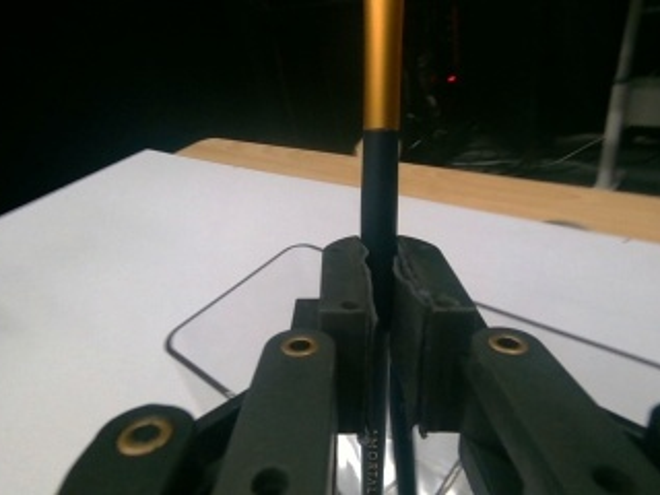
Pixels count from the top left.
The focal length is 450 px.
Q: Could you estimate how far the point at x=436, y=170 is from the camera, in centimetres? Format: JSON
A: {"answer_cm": 46.2}
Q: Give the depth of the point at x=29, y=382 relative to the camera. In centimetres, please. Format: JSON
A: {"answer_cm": 27.7}
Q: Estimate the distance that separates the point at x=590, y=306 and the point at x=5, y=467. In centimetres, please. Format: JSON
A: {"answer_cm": 32.3}
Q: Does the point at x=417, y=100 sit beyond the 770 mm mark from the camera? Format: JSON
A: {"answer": true}
